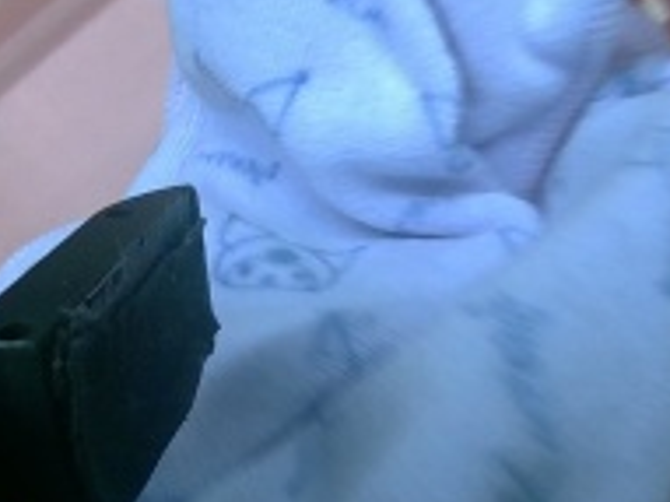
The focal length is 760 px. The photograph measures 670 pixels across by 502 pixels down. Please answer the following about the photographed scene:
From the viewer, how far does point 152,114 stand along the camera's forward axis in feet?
0.890

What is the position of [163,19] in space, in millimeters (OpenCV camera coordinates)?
(-61, -84, 285)

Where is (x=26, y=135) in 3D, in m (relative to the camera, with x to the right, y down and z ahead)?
(-0.109, -0.042, 0.287)

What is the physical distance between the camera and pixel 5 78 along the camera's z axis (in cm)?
30.0

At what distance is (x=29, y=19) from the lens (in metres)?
0.302

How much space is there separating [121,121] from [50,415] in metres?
0.218

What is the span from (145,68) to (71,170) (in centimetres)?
4.4

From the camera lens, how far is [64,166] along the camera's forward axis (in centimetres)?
27.5

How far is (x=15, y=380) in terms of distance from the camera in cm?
7.0

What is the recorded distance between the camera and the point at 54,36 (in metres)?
0.300

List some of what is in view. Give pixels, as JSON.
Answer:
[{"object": "white cloth", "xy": [436, 258]}]

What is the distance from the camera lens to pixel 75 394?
72 mm

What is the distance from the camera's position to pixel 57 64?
0.970ft
